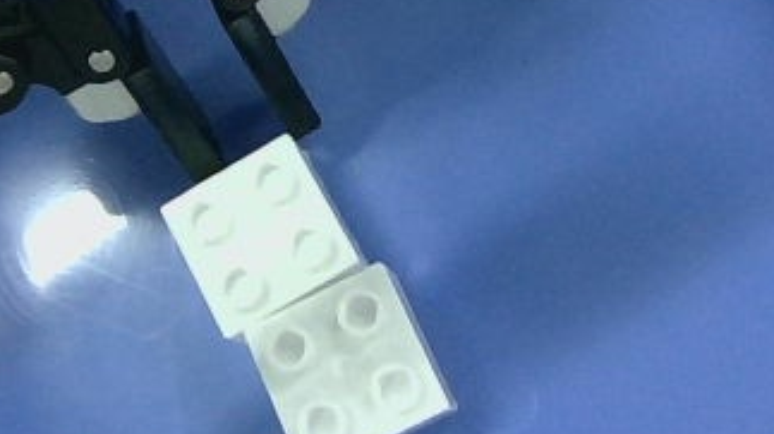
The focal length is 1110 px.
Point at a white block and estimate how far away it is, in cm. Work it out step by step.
Pixel: (343, 360)
Edge pixels: (274, 402), (417, 335)
Size in the image = sqrt((417 - 274)^2 + (402 - 335)^2) = 158 px
Physical size ≈ 3.1 cm
Distance from the camera = focal length * physical size / size in the image = 1110 * 3.1 / 158 = 21.8 cm
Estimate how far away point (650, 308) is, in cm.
23.2
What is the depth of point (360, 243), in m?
0.245
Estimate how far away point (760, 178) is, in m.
0.237
